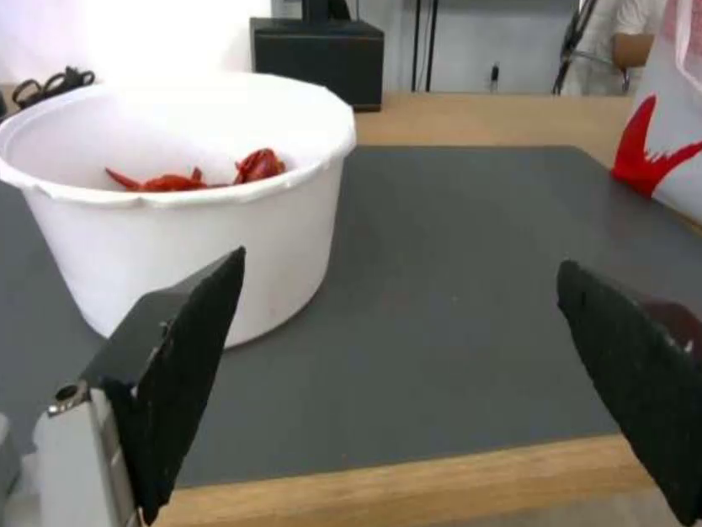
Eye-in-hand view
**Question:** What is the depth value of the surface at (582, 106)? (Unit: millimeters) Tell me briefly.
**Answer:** The depth is 797 mm.

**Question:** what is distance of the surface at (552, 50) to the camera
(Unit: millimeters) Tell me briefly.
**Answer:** Looks like 3131 mm.

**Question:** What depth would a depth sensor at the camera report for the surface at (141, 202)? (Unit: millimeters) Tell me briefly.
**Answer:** Around 217 mm.

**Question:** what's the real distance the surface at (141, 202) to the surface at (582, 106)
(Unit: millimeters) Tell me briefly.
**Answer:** Around 841 mm, point to point.

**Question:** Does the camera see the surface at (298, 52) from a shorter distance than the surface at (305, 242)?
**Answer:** Nope

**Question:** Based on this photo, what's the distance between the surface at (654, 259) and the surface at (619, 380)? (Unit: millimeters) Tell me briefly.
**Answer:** 346 mm

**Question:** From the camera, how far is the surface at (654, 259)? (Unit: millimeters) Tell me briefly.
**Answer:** The depth is 369 mm.

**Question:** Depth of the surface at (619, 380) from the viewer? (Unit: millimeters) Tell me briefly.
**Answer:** Looks like 101 mm.

